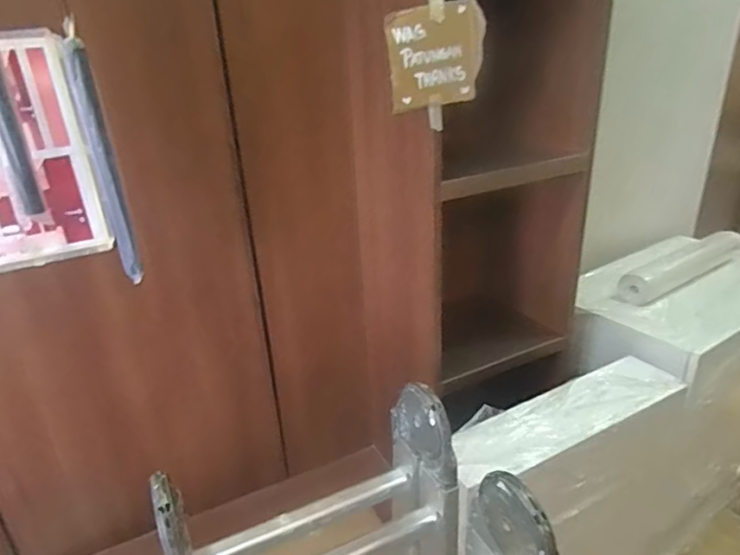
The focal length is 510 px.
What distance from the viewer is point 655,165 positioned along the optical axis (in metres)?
2.037

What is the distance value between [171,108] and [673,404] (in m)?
1.338

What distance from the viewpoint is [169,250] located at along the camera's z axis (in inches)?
46.63

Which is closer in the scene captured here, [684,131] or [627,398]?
[627,398]

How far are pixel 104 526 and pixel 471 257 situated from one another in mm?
1249

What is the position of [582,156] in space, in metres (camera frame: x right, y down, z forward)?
(0.486, -0.277, 1.221)

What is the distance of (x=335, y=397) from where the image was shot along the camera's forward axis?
155.6 cm

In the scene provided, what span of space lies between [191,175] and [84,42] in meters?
0.342

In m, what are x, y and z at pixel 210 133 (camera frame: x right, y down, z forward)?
(-0.357, -0.321, 1.129)

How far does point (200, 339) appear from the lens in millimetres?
1314

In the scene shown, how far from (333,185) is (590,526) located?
1.135 metres

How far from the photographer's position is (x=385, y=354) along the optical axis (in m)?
1.521

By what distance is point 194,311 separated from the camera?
1282mm

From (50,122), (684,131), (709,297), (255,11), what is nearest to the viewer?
(50,122)

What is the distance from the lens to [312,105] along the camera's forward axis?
1.300m

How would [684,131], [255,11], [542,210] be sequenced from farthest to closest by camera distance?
[684,131], [542,210], [255,11]

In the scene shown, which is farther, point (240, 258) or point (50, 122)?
point (240, 258)

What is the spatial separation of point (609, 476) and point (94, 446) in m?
1.278

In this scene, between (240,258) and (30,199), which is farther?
(240,258)

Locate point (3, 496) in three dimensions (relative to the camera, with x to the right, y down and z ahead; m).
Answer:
(-0.900, 0.539, 1.203)

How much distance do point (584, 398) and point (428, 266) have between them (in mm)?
489

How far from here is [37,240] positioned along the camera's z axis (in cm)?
102.3

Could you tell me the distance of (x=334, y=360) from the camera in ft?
4.990
